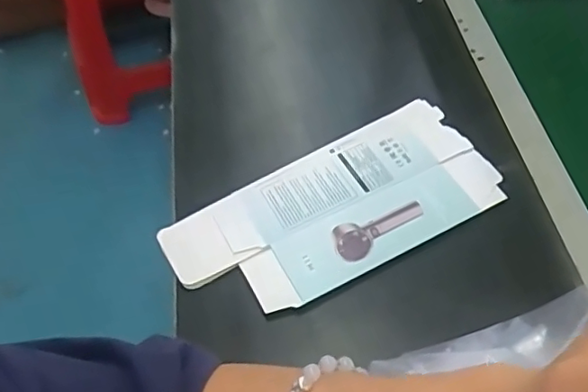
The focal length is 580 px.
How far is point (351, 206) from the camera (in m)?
0.479
